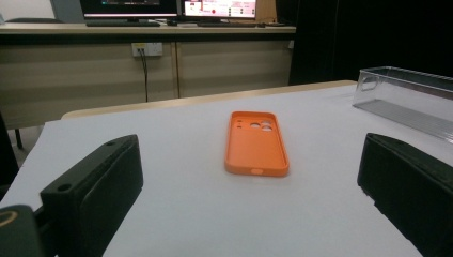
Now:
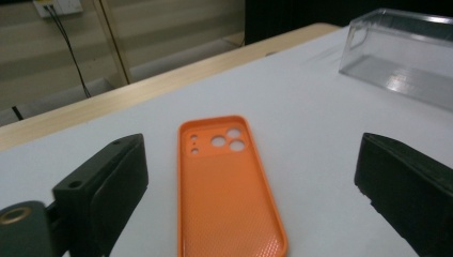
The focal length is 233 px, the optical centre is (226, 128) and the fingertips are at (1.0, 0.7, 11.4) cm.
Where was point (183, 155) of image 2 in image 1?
[231, 128]
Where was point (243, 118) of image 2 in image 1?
[274, 115]
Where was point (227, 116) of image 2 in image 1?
[264, 112]
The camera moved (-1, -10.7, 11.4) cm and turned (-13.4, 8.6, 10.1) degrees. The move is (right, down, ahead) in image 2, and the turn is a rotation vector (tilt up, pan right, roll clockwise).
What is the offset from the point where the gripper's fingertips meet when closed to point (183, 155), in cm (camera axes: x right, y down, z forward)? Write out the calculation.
In image 1: (231, 128)
Lens distortion: small
With the camera's turn undone = (231, 128) rotated by (13.4, -8.6, -10.1) degrees = (191, 75)
Disparity in y = 75 - 155 = -80 px
Pixels from centre = 75 - 128 = -53 px
Depth = (focal length * move down - pixels from centre * move ahead) / disparity = (233 * (-10.7) - (-53) * 11.4) / (-80) = (-2493.1 - (-604.2)) / (-80) = -1888.9 / (-80) = 23.6 cm
Right of the camera = (x - centre x) * depth / focal length = (183 - 226) * 23.6 / 233 = -4.4 cm
Down from the camera = (y - centre y) * depth / focal length = (155 - 128) * 23.6 / 233 = 2.7 cm
From the fingertips = (right, down, depth) - fingertips = (-4.4, 2.7, 23.6) - (1.0, 0.7, 11.4) = (-5.4, 2.0, 12.2) cm
Between the fingers? no
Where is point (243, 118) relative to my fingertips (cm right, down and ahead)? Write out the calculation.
In image 1: (274, 115)
Lens distortion: small
With the camera's turn undone = (274, 115) rotated by (13.4, -8.6, -10.1) degrees = (232, 54)
Disparity in y = 54 - 118 = -64 px
Pixels from centre = 54 - 128 = -74 px
Depth = (focal length * move down - pixels from centre * move ahead) / disparity = (233 * (-10.7) - (-74) * 11.4) / (-64) = (-2493.1 - (-843.6)) / (-64) = -1649.5 / (-64) = 25.8 cm
Right of the camera = (x - centre x) * depth / focal length = (243 - 226) * 25.8 / 233 = 1.9 cm
Down from the camera = (y - centre y) * depth / focal length = (118 - 128) * 25.8 / 233 = -1.1 cm
From the fingertips = (right, down, depth) - fingertips = (1.9, -1.1, 25.8) - (1.0, 0.7, 11.4) = (0.9, -1.8, 14.4) cm
Between the fingers? no
